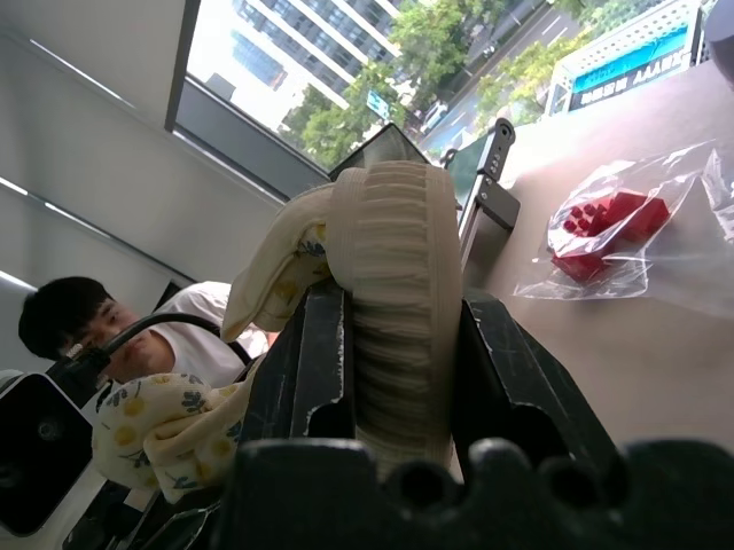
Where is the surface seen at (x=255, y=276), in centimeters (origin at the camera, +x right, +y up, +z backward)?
(-2.4, 0.0, -10.1)

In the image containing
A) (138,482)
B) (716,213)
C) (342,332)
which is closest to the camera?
(342,332)

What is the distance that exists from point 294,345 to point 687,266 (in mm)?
302

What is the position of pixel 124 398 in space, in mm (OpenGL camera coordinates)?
(-84, -43, -159)

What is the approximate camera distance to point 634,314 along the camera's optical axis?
1.044 ft

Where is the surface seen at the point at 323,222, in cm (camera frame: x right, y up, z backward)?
(-0.8, 1.1, -9.1)

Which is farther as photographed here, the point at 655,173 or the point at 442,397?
the point at 655,173

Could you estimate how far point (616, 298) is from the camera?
339 millimetres

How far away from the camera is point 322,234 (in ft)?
0.299

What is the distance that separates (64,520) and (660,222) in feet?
1.174

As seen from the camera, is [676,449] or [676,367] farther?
[676,367]

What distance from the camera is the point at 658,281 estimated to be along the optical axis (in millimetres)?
293

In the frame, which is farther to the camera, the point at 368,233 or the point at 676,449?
the point at 368,233

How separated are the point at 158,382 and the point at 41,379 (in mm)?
43

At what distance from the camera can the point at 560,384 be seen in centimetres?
6.5

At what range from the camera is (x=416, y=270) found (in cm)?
7.9

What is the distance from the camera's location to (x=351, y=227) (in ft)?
0.276

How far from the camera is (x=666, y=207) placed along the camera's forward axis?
0.987ft

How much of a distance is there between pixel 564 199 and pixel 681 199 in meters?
0.132

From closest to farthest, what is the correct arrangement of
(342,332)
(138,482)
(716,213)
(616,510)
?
(616,510), (342,332), (138,482), (716,213)

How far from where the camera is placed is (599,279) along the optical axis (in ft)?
1.074

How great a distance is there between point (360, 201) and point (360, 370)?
0.032m
